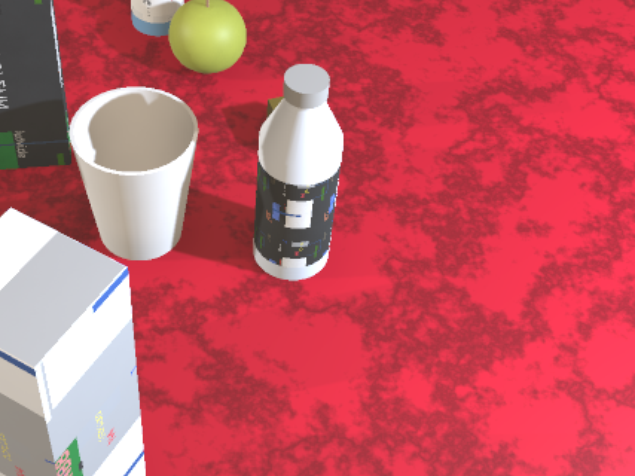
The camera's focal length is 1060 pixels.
Input: Need the closer of the surface at 45,433 and the surface at 244,192 to the camera.
Output: surface at 45,433
Input: Need the closer of the surface at 519,412 and the surface at 533,46 to the camera.
Output: surface at 519,412
Input: Need the closer of the surface at 509,3 and the surface at 27,445 to the camera.
Output: surface at 27,445
Input: Let me know the depth of the surface at 109,211. [millimetres]
Output: 756
Input: Any idea how far the surface at 45,433 is from the surface at 533,46, in millimetres?
Output: 658
